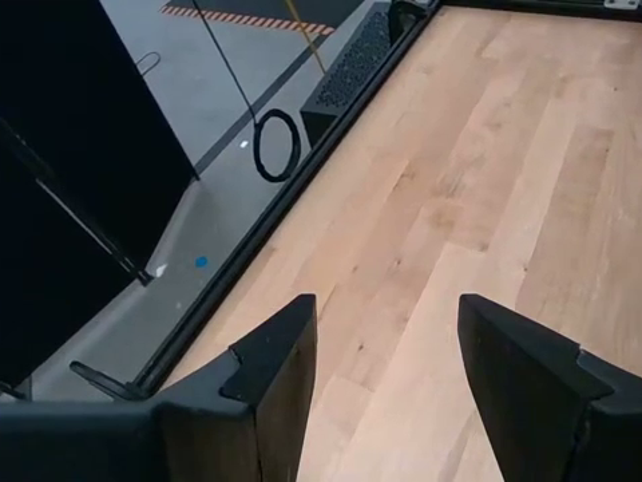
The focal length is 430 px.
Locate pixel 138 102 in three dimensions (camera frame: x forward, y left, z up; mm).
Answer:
(1596, 653, 497)

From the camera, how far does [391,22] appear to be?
83.2 centimetres

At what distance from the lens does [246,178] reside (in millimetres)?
1922

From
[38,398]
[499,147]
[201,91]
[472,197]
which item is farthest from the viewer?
[201,91]

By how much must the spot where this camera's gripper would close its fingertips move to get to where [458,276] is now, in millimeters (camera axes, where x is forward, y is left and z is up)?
(367, -136, -19)

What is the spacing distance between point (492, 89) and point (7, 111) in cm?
118.2

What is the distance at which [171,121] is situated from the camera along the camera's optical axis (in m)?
2.347

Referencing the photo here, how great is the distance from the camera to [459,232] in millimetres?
510

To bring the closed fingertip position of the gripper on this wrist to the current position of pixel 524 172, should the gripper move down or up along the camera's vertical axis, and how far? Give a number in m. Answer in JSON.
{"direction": "up", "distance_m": 0.109}

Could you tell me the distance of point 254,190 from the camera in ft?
6.132

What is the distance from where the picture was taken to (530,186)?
20.77 inches

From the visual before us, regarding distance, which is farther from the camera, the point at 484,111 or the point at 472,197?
the point at 484,111

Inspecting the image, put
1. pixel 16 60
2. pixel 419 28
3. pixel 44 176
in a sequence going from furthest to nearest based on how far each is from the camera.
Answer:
pixel 44 176 → pixel 16 60 → pixel 419 28

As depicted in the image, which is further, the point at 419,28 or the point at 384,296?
the point at 419,28

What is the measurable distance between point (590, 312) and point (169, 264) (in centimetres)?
155.8

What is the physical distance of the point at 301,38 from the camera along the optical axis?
2588 millimetres

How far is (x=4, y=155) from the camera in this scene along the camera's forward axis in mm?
1175

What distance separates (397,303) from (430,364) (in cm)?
7.6

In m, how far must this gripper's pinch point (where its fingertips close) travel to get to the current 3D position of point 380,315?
0.367

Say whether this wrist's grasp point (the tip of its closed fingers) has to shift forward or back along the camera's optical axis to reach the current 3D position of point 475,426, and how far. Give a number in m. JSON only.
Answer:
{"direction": "forward", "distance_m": 0.273}

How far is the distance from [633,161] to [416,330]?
35.7cm

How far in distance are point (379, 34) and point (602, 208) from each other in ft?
3.389

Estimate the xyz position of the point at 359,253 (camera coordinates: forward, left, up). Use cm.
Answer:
(52.1, -4.6, -1.5)

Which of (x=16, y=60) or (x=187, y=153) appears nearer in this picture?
(x=16, y=60)

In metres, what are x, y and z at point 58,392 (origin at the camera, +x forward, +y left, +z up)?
(1.480, 0.872, -0.505)

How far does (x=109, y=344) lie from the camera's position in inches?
60.95

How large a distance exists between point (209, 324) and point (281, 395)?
0.454m
